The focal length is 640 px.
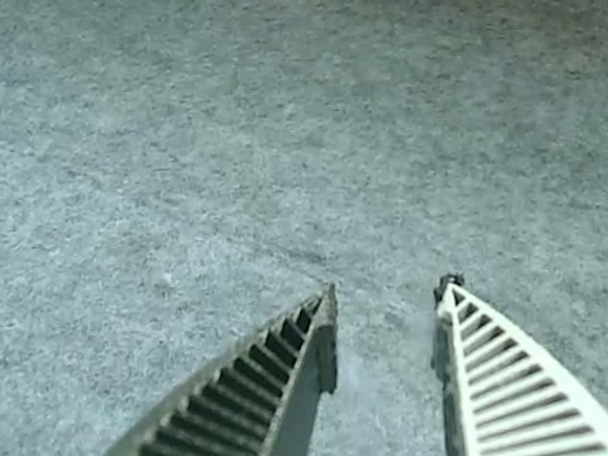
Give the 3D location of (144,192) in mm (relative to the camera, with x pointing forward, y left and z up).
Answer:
(288, 69, 16)

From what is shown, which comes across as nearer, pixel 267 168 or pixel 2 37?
pixel 267 168

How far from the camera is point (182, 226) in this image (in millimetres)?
274

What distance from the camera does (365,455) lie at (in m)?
0.21

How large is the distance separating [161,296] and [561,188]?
0.577 ft

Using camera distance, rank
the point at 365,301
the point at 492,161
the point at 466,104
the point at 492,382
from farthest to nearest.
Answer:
1. the point at 466,104
2. the point at 492,161
3. the point at 365,301
4. the point at 492,382

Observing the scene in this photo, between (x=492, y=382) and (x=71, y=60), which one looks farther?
(x=71, y=60)

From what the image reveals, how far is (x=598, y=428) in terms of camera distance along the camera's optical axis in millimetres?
87

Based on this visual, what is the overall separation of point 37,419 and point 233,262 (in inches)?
3.36

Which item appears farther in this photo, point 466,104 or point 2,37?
point 2,37

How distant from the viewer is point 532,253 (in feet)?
0.83

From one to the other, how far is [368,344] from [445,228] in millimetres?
65

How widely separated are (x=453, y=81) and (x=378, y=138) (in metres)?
0.06

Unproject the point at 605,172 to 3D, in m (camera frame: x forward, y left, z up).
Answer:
(0.282, -0.138, 0.025)

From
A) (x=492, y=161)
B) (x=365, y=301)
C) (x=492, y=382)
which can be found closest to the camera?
(x=492, y=382)

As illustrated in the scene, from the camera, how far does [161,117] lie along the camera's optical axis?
320 millimetres

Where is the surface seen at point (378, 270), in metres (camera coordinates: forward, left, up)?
(0.253, -0.030, -0.017)

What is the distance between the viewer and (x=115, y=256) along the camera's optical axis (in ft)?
0.87

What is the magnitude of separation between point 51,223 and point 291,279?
10.5 cm

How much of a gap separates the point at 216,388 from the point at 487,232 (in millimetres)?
186

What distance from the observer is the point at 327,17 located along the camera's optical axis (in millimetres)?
375

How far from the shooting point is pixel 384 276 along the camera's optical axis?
252 millimetres

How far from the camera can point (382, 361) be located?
22.8 cm
